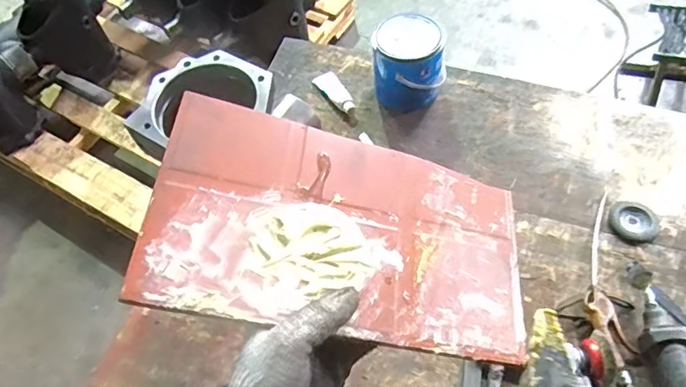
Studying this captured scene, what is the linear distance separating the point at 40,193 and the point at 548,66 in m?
1.825

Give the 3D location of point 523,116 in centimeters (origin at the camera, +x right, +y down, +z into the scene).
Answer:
(40.8, -17.5, 120.0)

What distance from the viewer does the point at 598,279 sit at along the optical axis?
3.245ft

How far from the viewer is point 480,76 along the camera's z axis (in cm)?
125.9

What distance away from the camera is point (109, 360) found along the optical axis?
98.7 centimetres

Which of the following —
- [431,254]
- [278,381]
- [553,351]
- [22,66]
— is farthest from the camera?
[22,66]

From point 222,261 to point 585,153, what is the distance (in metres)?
0.993

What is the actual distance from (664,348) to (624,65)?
1403 millimetres

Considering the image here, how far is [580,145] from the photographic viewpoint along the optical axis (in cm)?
116.0

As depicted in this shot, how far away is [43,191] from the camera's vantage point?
1748 mm

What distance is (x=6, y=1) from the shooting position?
206.2 centimetres

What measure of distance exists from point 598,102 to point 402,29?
1.622 feet

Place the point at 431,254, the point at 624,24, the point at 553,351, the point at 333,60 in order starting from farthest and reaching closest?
1. the point at 624,24
2. the point at 333,60
3. the point at 431,254
4. the point at 553,351

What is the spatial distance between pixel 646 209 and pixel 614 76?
105.4 cm

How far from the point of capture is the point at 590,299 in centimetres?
91.8

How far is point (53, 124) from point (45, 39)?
0.288 metres

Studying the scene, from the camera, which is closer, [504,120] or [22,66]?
[504,120]

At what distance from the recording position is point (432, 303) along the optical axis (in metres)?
0.408

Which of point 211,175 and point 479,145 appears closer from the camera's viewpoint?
point 211,175

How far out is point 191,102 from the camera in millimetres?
422

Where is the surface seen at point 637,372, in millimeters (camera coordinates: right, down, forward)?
(500, 304, 901)

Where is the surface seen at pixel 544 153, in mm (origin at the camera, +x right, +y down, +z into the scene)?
(436, -86, 1147)

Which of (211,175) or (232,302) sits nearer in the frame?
(232,302)
